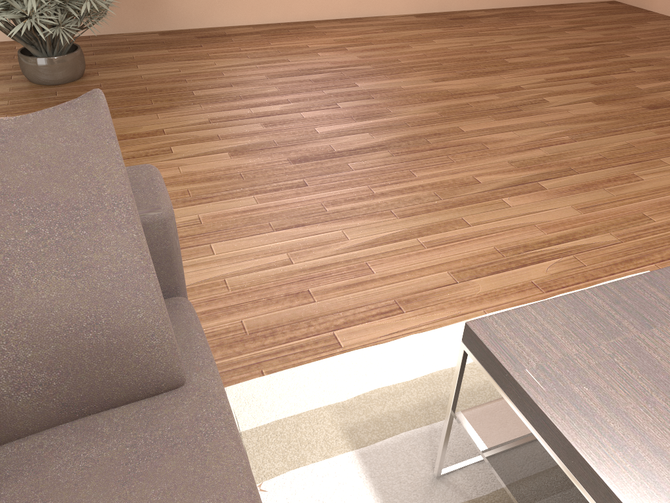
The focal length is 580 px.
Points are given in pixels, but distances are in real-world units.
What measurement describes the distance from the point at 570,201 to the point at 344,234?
118 centimetres

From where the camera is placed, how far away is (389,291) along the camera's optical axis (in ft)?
7.38

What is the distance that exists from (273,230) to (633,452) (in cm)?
182

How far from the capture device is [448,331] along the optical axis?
2.06 metres

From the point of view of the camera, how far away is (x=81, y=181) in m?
1.03

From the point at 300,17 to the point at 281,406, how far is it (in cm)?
476

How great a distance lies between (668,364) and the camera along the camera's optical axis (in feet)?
3.87

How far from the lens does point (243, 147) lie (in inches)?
129

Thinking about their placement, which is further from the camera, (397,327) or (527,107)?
(527,107)

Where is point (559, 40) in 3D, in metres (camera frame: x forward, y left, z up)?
(5.39, -2.09, 1.96)

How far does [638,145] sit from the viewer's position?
3.47 metres

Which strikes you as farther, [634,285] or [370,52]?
[370,52]

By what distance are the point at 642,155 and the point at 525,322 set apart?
102 inches

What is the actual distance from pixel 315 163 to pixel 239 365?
1.51 metres

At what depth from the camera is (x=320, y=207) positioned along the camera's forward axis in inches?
108

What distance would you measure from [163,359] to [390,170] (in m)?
2.23

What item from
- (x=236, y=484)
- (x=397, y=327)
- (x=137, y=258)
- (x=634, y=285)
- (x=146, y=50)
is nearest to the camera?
(x=236, y=484)

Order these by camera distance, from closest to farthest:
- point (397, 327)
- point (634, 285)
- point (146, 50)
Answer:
point (634, 285)
point (397, 327)
point (146, 50)

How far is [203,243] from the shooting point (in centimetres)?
247

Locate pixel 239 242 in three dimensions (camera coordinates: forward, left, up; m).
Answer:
(2.49, 0.41, 0.04)

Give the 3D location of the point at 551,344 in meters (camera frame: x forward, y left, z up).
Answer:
(1.22, -0.46, -0.19)

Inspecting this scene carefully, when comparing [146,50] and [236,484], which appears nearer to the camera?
[236,484]

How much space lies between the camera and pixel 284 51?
4825 mm
